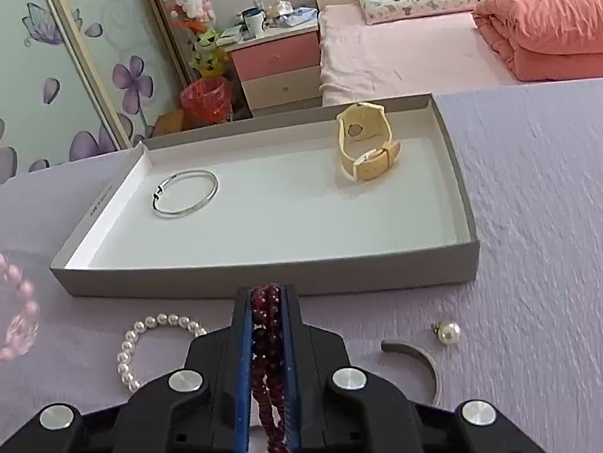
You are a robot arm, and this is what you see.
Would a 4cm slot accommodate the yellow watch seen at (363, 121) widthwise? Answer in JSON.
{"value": false}
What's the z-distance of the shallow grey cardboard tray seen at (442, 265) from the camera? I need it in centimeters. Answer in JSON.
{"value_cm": 22.9}
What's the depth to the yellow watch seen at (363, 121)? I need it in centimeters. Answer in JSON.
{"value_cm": 38.2}
